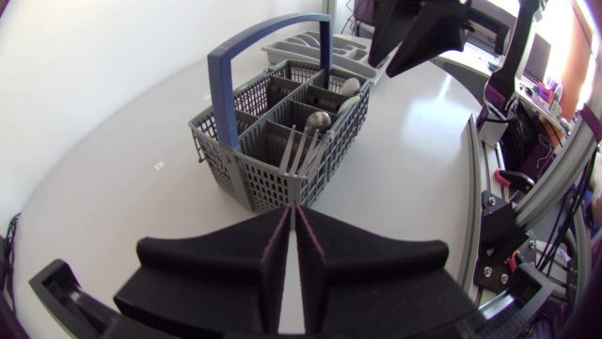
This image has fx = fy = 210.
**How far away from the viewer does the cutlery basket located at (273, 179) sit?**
About 19.9 centimeters.

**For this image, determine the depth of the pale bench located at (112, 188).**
It's 29.7 centimeters away.

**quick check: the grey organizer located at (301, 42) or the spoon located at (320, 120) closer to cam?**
The spoon.

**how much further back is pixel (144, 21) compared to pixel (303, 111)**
Something like 17.5 centimeters.

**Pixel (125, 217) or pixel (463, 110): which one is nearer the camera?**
The nearer one is pixel (125, 217).

